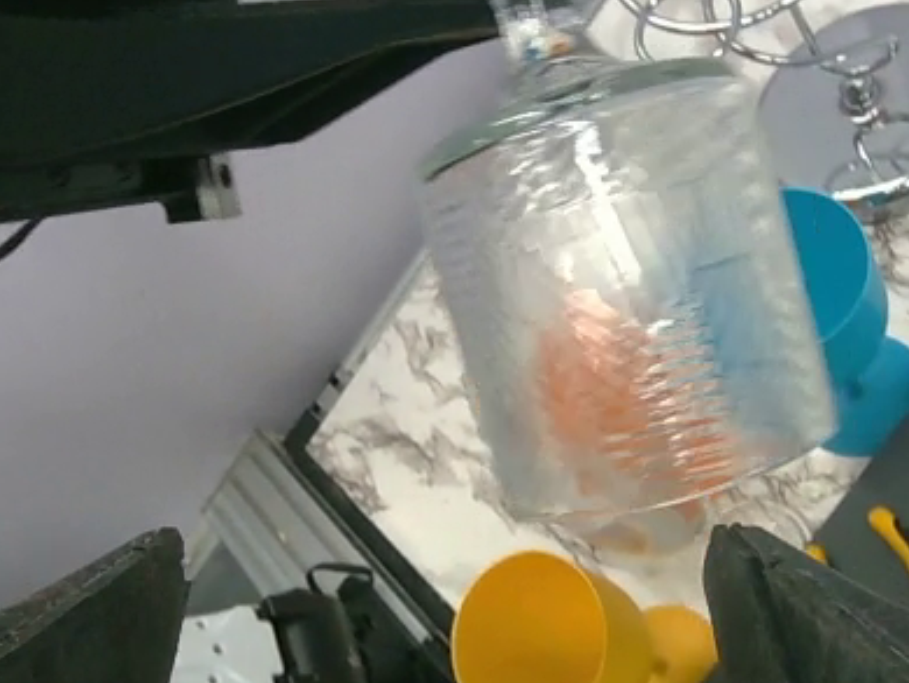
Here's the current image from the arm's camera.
Prompt: Where does the blue cup sit, left or right, with respect to the gripper?
Response: Pretty sure it's right.

